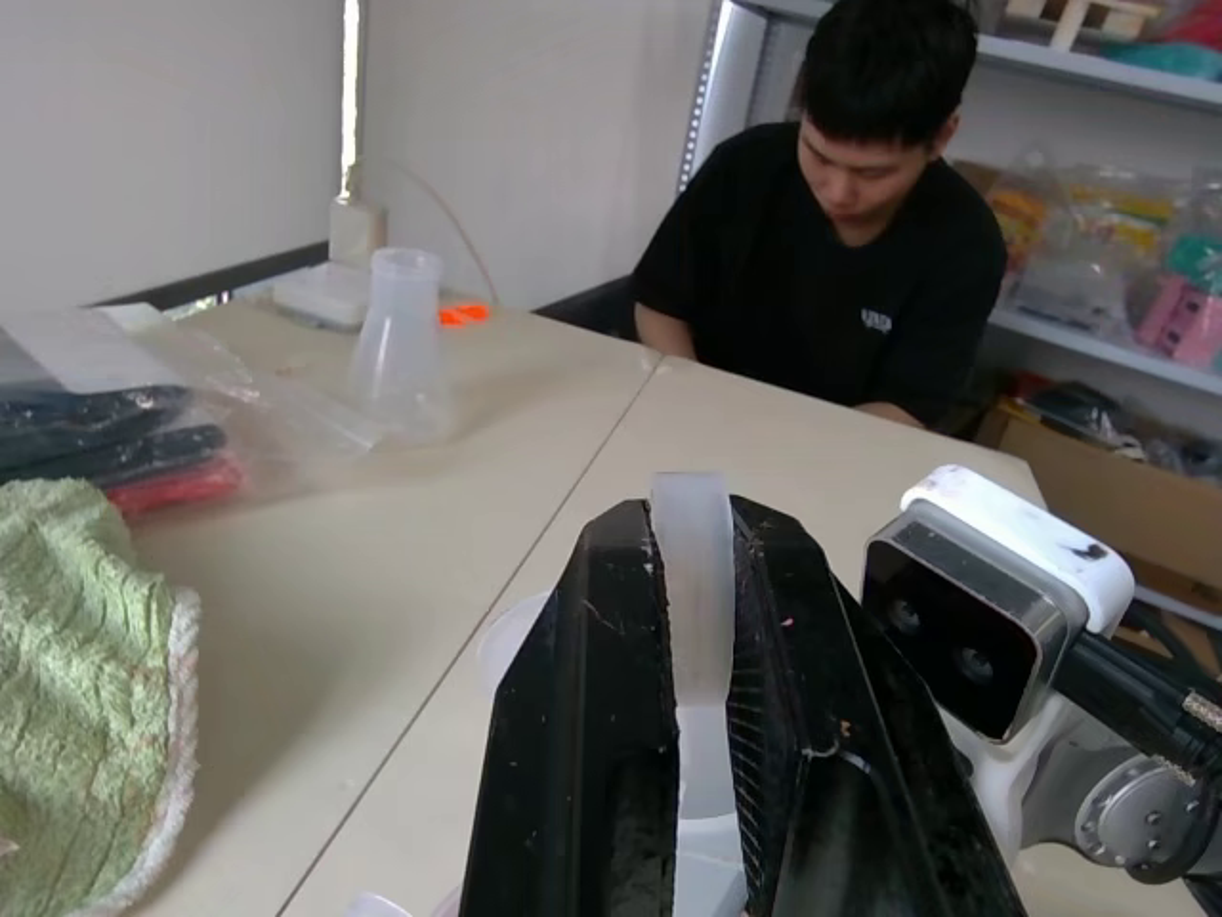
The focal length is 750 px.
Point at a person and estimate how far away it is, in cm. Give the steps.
Location: (858, 249)
Edges: (715, 150), (1001, 234)
Apparent size = sqrt((1001 - 715)^2 + (234 - 150)^2) = 298 px
Actual size ≈ 38.8 cm
Depth = focal length * actual size / apparent size = 750 * 38.8 / 298 = 97.7 cm
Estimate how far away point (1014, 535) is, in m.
0.149
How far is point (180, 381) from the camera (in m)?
0.423
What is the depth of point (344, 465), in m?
0.509
